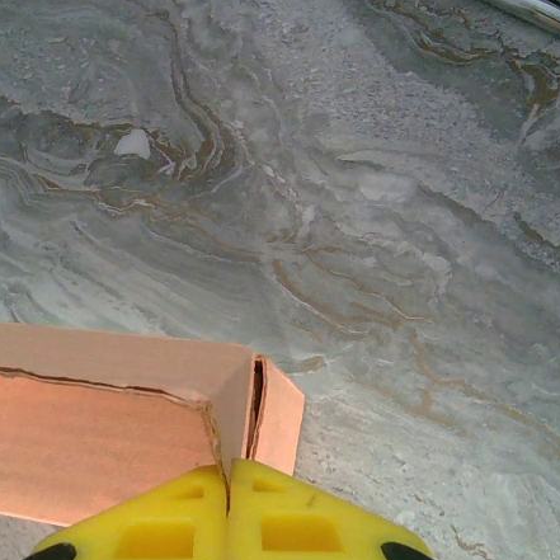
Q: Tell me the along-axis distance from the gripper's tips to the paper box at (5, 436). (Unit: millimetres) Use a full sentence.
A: Along the tool axis, the paper box at (5, 436) sits beyond the tool tip by 16 millimetres.
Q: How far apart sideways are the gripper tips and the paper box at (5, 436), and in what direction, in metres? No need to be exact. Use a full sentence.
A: The left/right displacement of the paper box at (5, 436) relative to the tool tip is 0.05 metres left.
